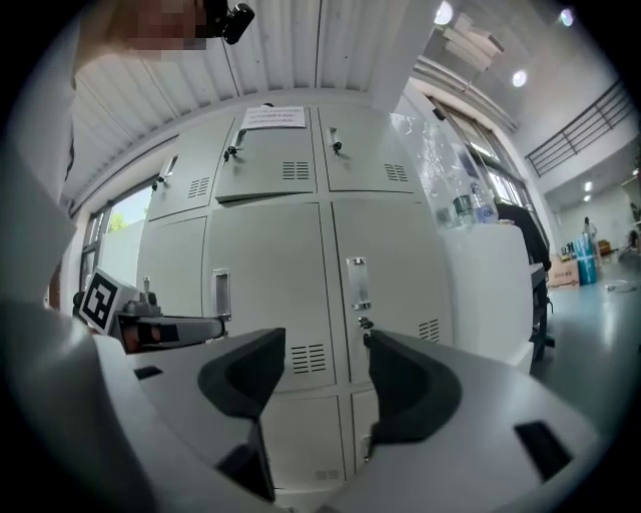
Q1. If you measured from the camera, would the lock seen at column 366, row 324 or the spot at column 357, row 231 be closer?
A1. The lock seen at column 366, row 324.

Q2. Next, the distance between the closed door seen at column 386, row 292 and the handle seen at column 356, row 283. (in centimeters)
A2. ~7.2 cm.

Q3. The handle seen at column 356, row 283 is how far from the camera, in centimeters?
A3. ~31.3 cm.

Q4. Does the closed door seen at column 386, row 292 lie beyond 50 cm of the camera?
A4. Nope.

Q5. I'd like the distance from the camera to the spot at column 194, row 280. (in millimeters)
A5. ~294 mm.

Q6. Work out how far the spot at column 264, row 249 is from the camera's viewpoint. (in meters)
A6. ~0.315 m.

